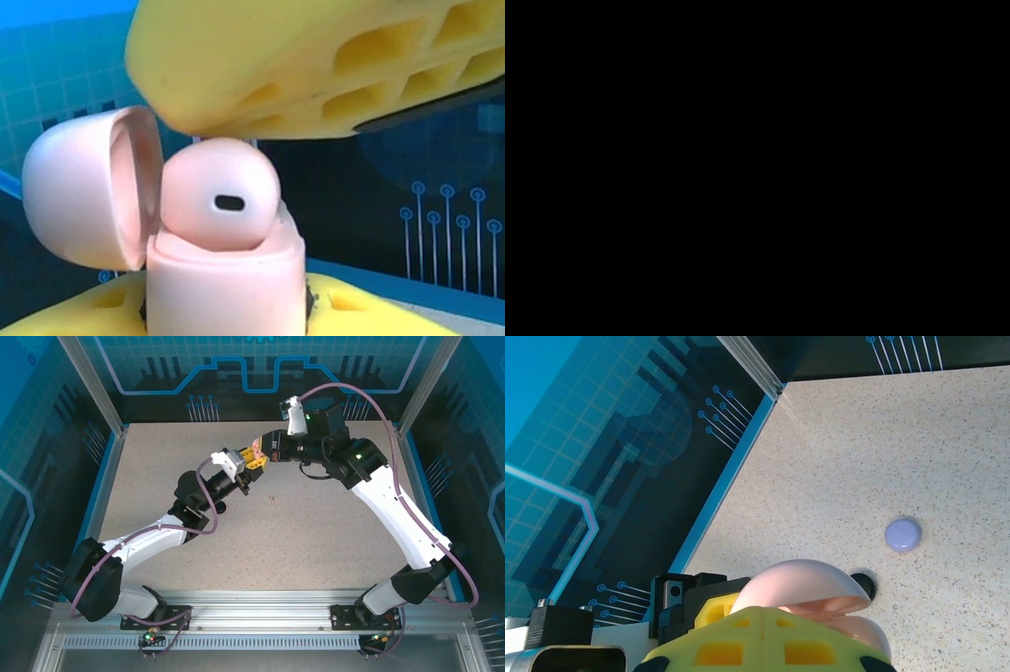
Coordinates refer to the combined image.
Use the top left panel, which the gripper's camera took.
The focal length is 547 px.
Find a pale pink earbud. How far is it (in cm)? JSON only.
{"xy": [218, 196], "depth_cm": 6.9}
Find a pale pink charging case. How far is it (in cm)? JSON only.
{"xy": [224, 333], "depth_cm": 6.7}
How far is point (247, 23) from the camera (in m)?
0.061
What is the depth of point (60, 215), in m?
0.075
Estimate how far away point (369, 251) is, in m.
0.781
